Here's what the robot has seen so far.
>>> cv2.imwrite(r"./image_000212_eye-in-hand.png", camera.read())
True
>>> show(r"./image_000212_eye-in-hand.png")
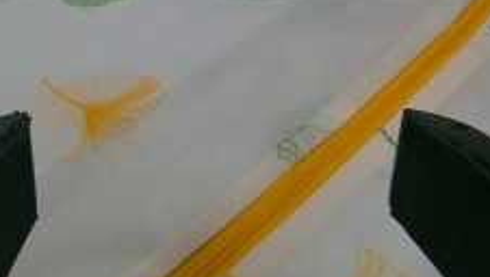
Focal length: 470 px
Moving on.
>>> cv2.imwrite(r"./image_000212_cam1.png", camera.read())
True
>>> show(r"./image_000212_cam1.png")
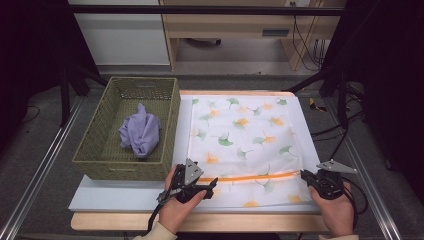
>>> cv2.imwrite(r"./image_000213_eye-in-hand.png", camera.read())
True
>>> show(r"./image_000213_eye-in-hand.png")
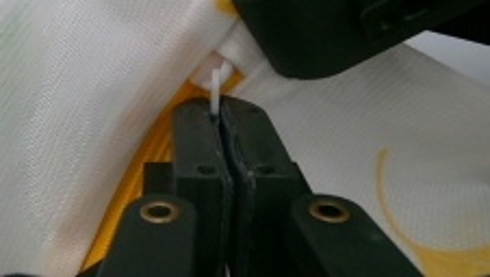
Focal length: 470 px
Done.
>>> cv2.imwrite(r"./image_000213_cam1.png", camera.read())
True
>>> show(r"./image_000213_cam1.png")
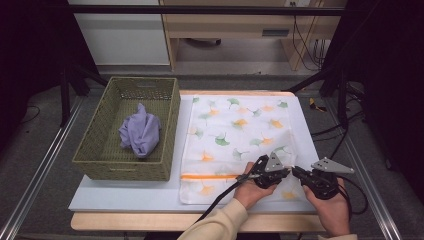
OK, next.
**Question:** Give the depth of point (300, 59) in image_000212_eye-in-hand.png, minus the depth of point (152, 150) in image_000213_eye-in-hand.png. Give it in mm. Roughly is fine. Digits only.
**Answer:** 118

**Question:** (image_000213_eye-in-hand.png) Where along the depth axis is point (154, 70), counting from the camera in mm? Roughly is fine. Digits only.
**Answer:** 90

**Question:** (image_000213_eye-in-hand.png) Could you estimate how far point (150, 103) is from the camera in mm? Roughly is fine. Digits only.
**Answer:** 93

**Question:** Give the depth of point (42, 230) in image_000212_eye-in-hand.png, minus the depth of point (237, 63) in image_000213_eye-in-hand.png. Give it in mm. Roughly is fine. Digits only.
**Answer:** 58

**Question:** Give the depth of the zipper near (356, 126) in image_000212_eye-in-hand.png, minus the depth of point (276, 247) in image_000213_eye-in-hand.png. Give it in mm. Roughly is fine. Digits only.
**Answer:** 119

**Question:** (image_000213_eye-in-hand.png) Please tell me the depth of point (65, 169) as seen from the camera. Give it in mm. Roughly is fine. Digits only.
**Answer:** 89

